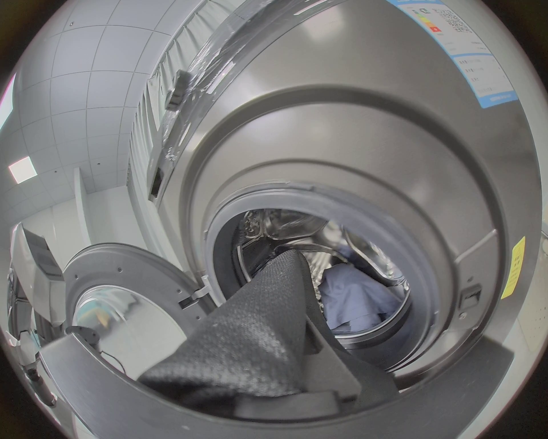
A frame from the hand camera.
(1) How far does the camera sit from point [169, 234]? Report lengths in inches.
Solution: That's 12 in.
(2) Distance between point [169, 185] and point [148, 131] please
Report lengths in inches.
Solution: Approximately 69 in.
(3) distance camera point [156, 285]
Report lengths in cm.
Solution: About 22 cm from the camera.
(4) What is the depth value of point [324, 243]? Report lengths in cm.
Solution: Somewhere near 42 cm.
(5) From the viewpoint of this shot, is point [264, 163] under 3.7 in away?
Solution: No.
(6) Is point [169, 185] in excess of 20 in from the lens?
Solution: No.
